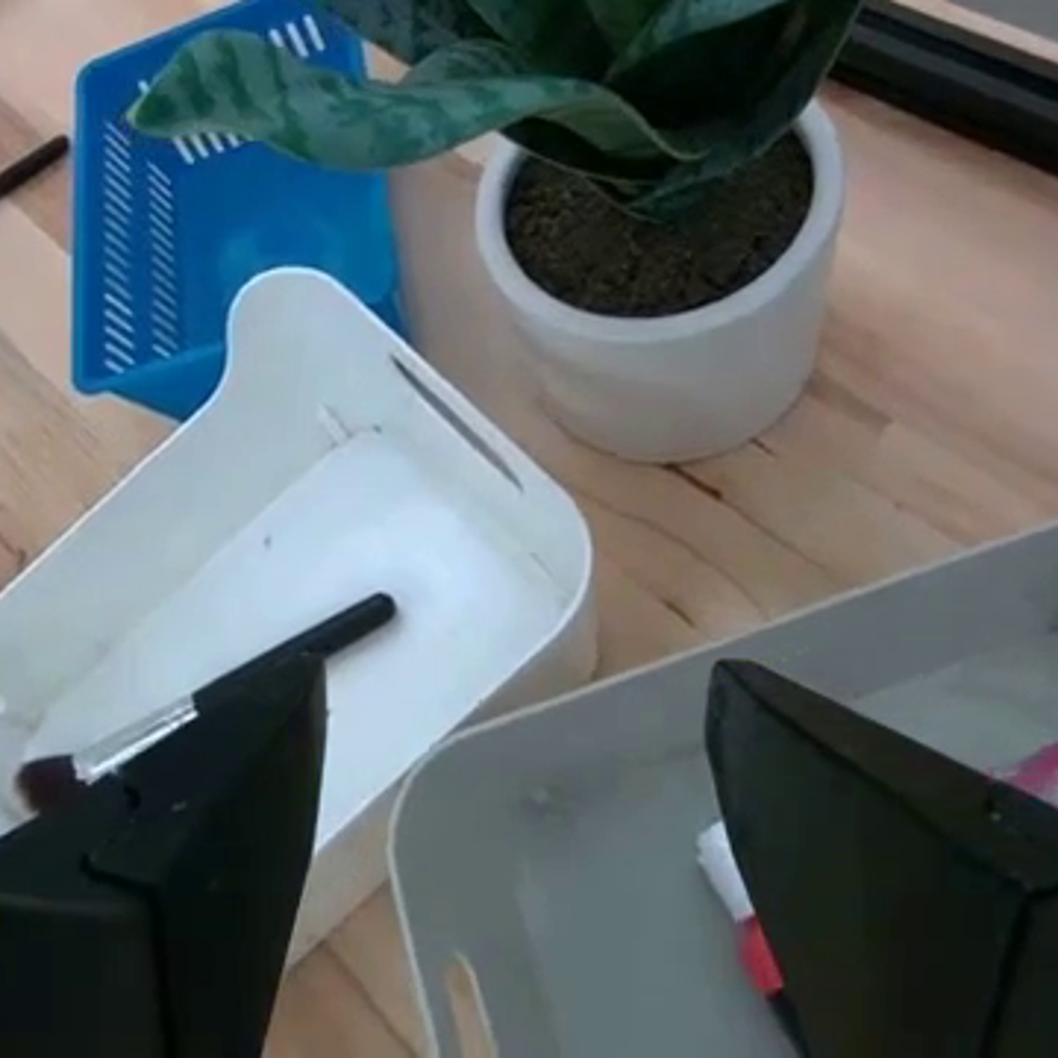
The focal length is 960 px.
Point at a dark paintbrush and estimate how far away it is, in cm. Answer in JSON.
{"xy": [39, 774], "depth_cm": 30.5}
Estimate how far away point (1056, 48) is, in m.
0.299
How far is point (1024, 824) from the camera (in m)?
0.068
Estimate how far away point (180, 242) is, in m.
0.391
